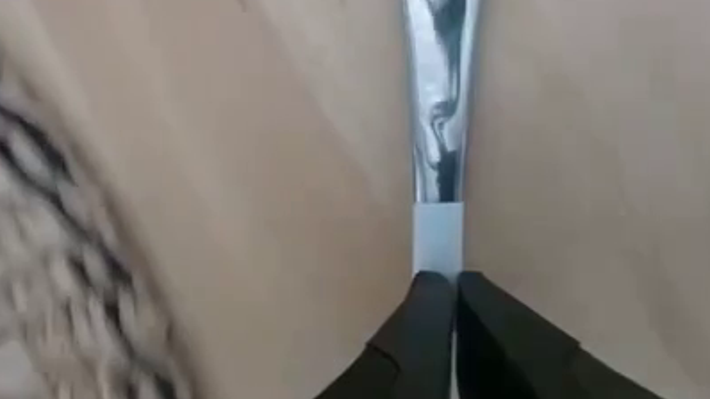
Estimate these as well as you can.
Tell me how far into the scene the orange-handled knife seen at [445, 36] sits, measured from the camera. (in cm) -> around 9.9 centimeters
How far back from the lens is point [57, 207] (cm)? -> around 11.7 centimeters
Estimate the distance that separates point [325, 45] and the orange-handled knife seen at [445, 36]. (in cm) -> around 2.3 centimeters
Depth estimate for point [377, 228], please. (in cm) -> around 10.9 centimeters
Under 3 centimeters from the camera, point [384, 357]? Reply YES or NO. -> NO
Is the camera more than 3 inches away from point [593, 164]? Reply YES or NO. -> YES
